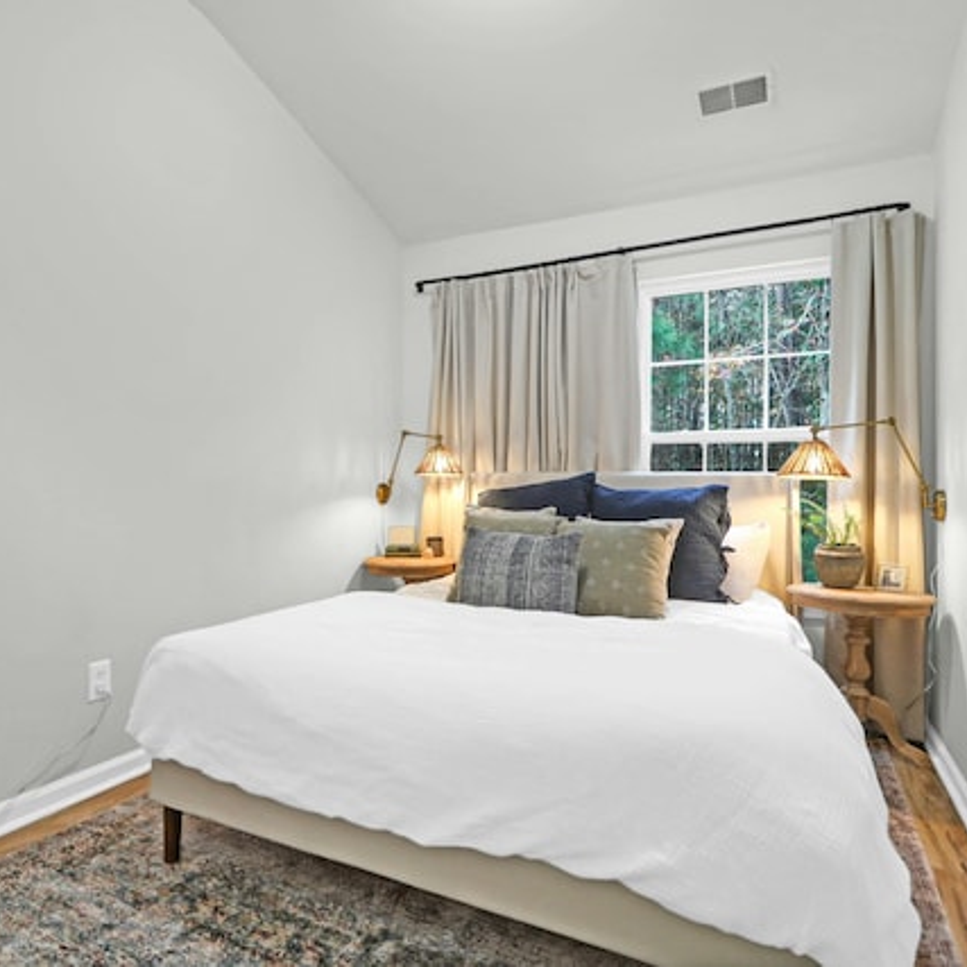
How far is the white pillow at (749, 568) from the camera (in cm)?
302.0
